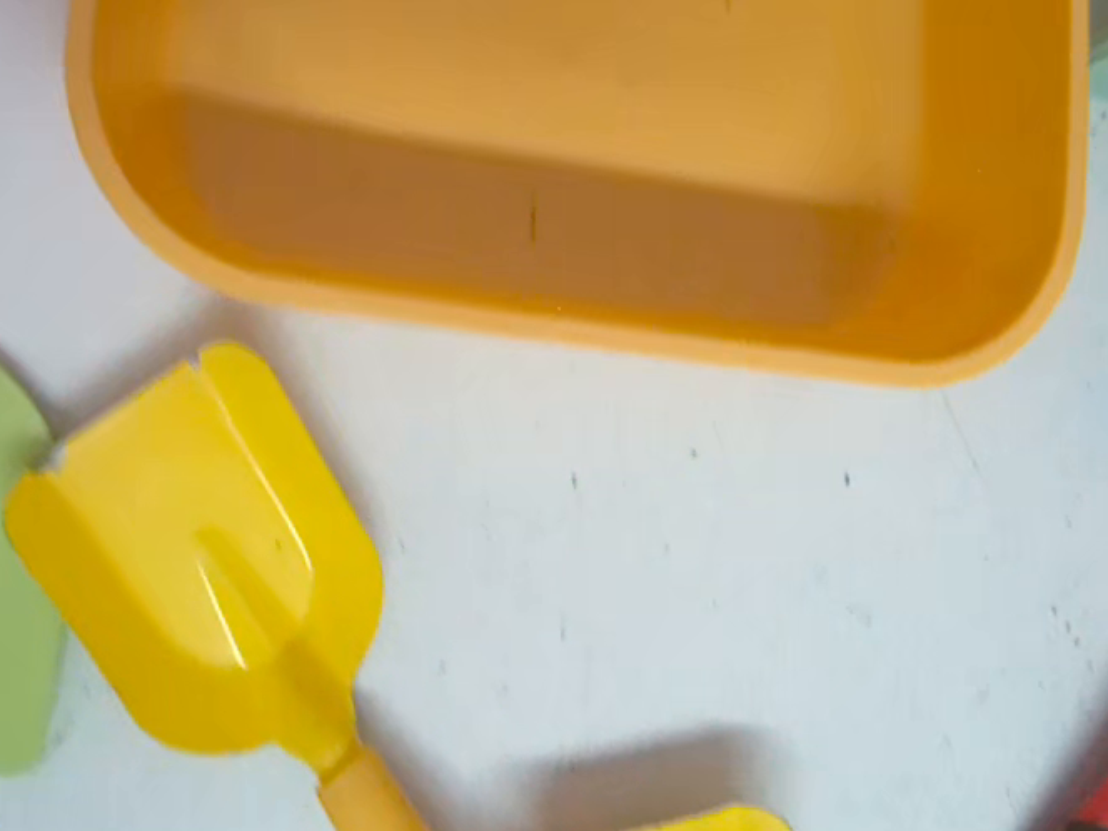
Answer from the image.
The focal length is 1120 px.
Estimate the actual length of the yellow blade seen at (192, 541). 9.9 cm
